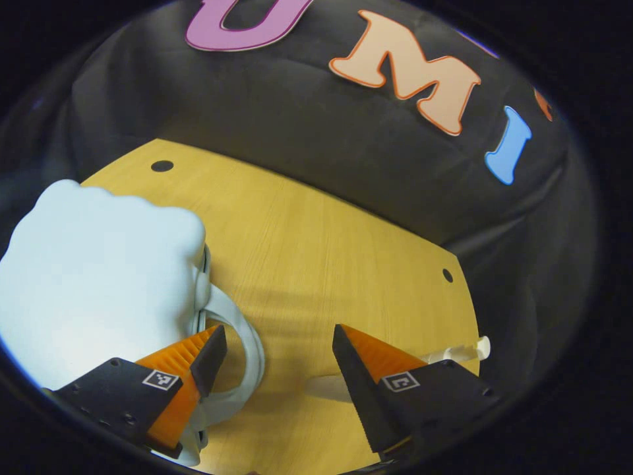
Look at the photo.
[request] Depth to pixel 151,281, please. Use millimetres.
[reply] approximately 101 millimetres
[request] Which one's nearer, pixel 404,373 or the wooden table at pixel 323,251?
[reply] pixel 404,373
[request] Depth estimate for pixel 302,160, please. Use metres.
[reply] approximately 0.478 metres
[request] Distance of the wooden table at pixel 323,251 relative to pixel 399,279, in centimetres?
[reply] approximately 21.0 centimetres
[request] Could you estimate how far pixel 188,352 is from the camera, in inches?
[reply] approximately 3.4 inches
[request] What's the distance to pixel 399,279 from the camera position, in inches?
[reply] approximately 18.5 inches
